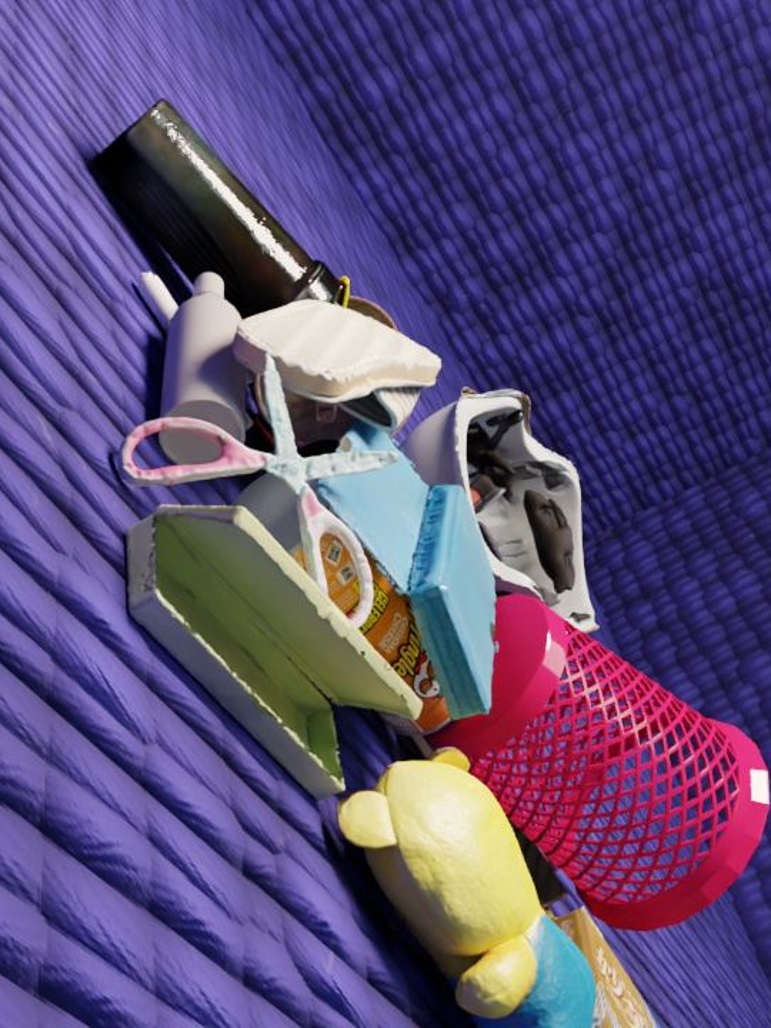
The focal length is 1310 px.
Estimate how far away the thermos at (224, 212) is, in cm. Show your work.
Edges: (148, 109), (330, 300)
Actual size parallel to the image plane: about 20.2 cm
Apparent size = sqrt((330 - 148)^2 + (300 - 109)^2) = 264 px
Distance from the camera = focal length * actual size / apparent size = 1310 * 20.2 / 264 = 100.2 cm
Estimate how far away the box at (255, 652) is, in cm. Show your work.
Edges: (127, 562), (344, 782)
Actual size parallel to the image plane: about 16.5 cm
Apparent size = sqrt((344 - 127)^2 + (782 - 562)^2) = 309 px
Distance from the camera = focal length * actual size / apparent size = 1310 * 16.5 / 309 = 70.0 cm
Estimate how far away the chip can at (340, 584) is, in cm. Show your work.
Edges: (267, 475), (444, 725)
Actual size parallel to the image plane: about 20.2 cm
Apparent size = sqrt((444 - 267)^2 + (725 - 475)^2) = 306 px
Distance from the camera = focal length * actual size / apparent size = 1310 * 20.2 / 306 = 86.5 cm
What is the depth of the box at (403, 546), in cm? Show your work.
Edges: (345, 433), (492, 679)
Actual size parallel to the image plane: about 19.0 cm
Apparent size = sqrt((492 - 345)^2 + (679 - 433)^2) = 287 px
Distance from the camera = focal length * actual size / apparent size = 1310 * 19.0 / 287 = 86.7 cm
